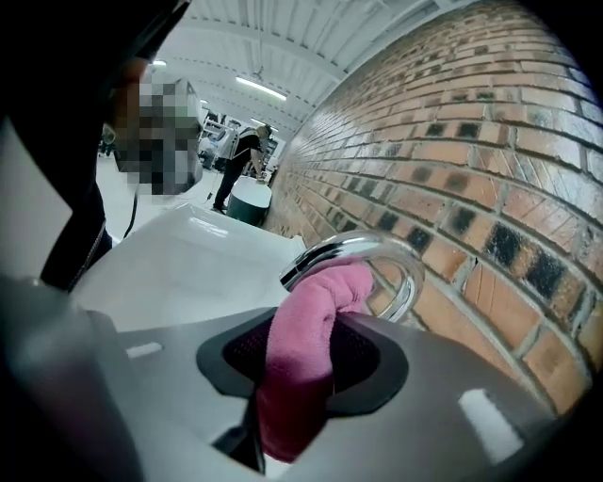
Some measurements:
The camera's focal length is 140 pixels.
From where this photo was taken, how far away is the spot @ column 377, row 249? Use a full sentence.
=> The distance between the lens and the spot @ column 377, row 249 is 9.2 cm.
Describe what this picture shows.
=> A gripper camera looks out over a pink cloth-like item and a curved shiny metal piece beside a brick wall, with a white surface and a person in dark clothes farther back in a bright room.
How far would I have to move to get from the spot @ column 377, row 249 to point column 340, row 154 in a straight line? Use a full sentence.
=> Going straight from the spot @ column 377, row 249 to point column 340, row 154 covers 62.5 cm.
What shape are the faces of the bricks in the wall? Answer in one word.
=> Rectangular
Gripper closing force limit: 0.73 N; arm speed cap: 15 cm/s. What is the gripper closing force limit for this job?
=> 0.73 N
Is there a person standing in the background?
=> Yes, a person in dark clothes is standing in the background.
Please report the distance between the lens and point column 314, row 149. Use a full sentence.
=> Point column 314, row 149 sits 103.9 cm from the camera.
